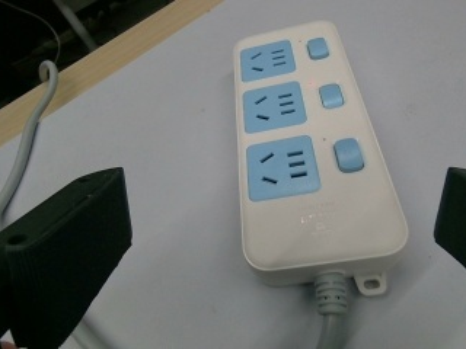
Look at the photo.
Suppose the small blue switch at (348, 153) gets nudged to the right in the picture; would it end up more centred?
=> no
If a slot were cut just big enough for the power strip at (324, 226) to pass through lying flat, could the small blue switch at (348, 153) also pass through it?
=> yes
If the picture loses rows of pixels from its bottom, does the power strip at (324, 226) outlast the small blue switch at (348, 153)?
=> no
